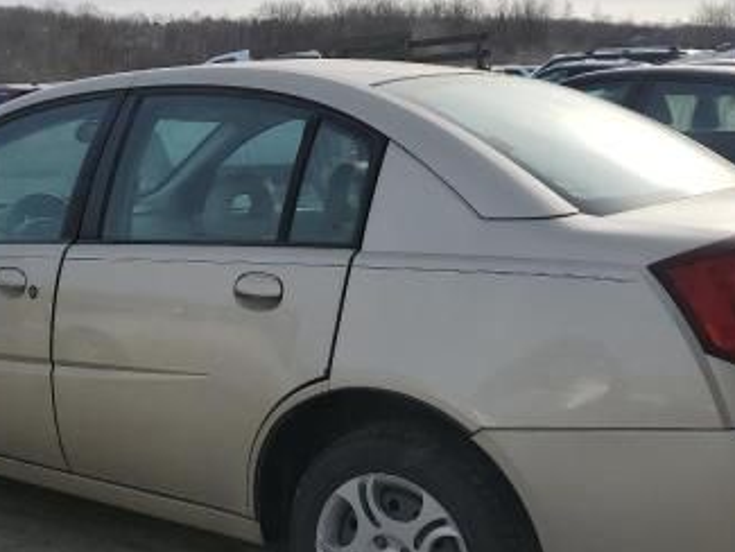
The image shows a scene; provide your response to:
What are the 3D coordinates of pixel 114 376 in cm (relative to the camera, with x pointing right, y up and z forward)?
(-78, -31, 377)

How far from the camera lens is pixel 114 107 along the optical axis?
4.05 metres

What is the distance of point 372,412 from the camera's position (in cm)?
332

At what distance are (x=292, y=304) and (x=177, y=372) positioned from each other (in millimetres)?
485

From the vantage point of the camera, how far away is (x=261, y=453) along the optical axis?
347 centimetres

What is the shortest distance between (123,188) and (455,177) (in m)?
1.22

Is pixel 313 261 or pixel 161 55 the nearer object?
pixel 313 261

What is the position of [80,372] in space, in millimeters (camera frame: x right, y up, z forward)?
(-904, -302, 3857)

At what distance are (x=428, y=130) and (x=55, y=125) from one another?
59.1 inches

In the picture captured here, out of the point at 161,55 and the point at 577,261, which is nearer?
the point at 577,261

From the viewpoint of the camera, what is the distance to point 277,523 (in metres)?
3.62

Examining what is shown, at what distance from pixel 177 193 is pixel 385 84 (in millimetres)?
714

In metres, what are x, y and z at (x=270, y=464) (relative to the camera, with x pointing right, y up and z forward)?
(-0.28, -0.54, 3.52)

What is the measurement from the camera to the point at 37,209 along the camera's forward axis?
4142mm

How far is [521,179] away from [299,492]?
40.7 inches

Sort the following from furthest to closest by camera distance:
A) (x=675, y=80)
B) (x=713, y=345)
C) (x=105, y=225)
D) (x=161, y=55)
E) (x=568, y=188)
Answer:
(x=161, y=55) > (x=675, y=80) > (x=105, y=225) > (x=568, y=188) > (x=713, y=345)

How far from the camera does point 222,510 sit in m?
3.62

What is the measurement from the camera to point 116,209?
3.90 meters

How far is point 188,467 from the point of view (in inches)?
144

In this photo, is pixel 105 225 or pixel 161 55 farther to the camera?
pixel 161 55

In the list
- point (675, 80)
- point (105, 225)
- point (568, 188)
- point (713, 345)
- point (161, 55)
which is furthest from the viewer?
point (161, 55)

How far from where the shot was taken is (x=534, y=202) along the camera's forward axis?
313cm

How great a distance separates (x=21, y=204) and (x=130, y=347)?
819 millimetres
